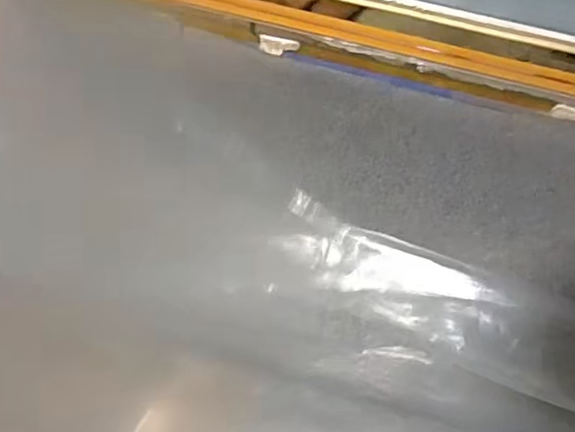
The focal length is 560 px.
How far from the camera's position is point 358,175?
43.4 cm

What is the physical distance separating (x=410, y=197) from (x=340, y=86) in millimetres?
116

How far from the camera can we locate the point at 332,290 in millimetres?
380

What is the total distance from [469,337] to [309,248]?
119 mm

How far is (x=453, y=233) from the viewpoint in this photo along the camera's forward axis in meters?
0.41

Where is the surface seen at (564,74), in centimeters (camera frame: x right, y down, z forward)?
(22.3, -11.3, 41.7)

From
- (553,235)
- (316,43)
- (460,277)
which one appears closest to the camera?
(460,277)

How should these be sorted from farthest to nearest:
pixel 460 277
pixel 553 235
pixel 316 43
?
pixel 316 43 → pixel 553 235 → pixel 460 277

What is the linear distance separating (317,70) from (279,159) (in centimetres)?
9.1

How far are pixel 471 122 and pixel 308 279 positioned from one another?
0.621ft

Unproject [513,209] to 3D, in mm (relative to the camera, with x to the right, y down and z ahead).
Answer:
(174, -5, 415)

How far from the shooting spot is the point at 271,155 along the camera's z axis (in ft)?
1.48

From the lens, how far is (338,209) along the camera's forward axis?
1.380 ft

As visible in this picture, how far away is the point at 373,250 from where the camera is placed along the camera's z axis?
1.233 feet

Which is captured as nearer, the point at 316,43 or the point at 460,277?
the point at 460,277

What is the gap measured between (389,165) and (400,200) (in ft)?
0.10

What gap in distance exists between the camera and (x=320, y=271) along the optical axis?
386 millimetres

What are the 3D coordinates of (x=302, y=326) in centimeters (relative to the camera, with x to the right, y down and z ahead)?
(1.3, 7.1, 38.9)

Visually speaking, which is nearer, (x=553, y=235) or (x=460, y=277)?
(x=460, y=277)

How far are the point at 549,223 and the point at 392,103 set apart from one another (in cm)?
15.6

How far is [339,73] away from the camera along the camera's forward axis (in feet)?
1.55

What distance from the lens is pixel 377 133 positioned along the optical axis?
44.7 centimetres

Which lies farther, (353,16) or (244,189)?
(353,16)
